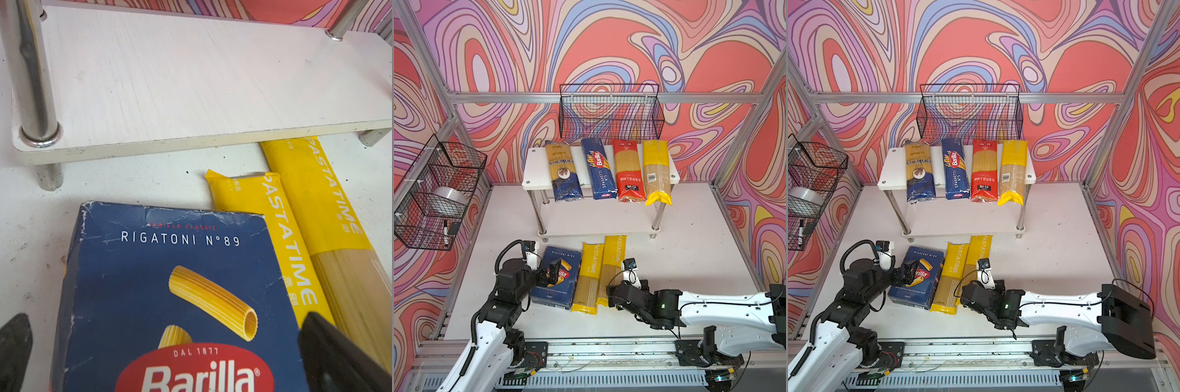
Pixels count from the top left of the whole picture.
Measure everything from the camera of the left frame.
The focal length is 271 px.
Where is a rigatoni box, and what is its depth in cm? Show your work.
Position in the image: (172, 295)
Endpoints: (58, 312), (294, 312)
Size in pixels = 294 - 58 = 236 px
Physical size: about 14.7 cm
Depth = focal length * physical size / size in pixels = 271 * 14.7 / 236 = 16.9 cm
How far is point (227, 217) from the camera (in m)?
0.206
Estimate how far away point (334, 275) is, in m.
0.252
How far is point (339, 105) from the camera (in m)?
0.333
